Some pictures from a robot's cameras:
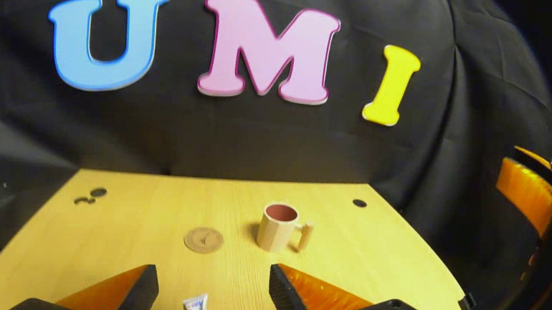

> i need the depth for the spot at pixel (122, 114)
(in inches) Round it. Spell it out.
Twenty inches
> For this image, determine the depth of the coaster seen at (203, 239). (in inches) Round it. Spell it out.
Eighteen inches
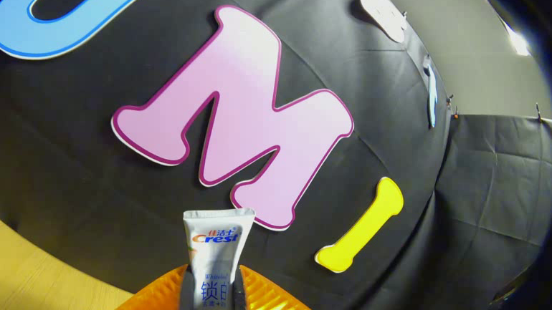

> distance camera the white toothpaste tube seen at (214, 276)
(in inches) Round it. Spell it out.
Four inches
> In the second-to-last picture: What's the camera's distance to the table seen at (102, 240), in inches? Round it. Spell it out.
Fourteen inches
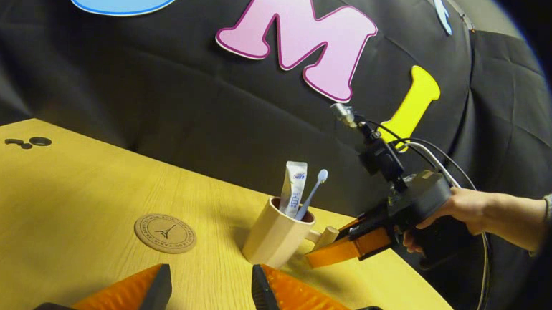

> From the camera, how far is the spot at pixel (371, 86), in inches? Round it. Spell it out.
Twenty-two inches
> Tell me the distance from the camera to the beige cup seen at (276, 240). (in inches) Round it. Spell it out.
Eleven inches
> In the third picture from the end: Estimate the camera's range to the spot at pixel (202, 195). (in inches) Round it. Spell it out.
Twenty-five inches
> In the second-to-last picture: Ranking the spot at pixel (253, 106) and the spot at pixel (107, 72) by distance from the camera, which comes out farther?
The spot at pixel (253, 106)
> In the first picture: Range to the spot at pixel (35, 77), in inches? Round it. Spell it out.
Thirteen inches
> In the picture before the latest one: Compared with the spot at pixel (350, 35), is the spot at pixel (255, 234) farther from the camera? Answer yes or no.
No
